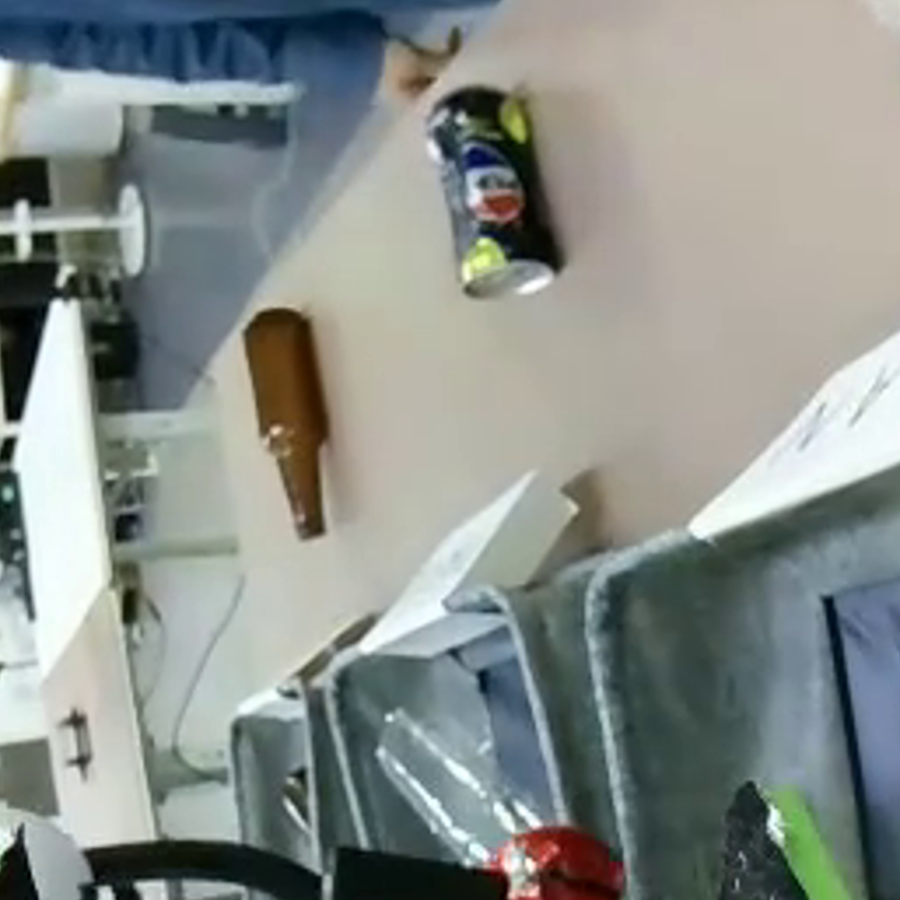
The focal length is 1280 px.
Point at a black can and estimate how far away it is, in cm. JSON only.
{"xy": [481, 124], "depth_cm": 67.8}
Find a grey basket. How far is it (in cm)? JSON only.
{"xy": [705, 674], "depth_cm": 51.6}
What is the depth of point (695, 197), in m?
0.557
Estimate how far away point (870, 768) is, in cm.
48.5
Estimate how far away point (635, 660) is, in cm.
50.6
